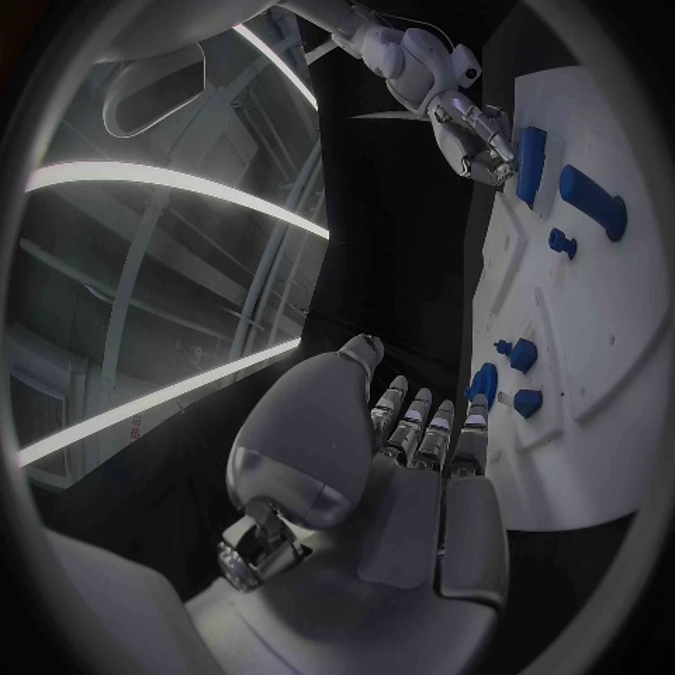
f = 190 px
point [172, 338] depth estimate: 173 centimetres
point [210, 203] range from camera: 166 centimetres
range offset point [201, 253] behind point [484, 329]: 150 centimetres
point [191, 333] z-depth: 190 centimetres
